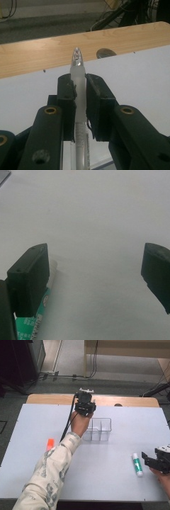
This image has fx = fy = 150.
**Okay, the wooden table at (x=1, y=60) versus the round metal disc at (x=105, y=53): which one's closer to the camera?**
wooden table

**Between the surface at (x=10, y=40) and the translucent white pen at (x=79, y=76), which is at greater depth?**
surface at (x=10, y=40)

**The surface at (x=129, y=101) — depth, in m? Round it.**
0.28

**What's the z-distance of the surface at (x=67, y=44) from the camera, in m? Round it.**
0.35

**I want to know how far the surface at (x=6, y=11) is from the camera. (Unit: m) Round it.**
1.36

